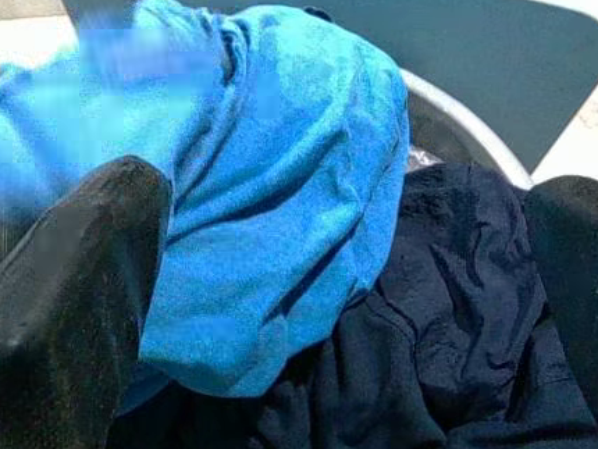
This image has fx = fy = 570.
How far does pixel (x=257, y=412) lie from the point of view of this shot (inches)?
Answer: 9.7
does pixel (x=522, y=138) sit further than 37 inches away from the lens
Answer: No.
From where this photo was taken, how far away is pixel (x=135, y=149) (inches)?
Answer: 7.9
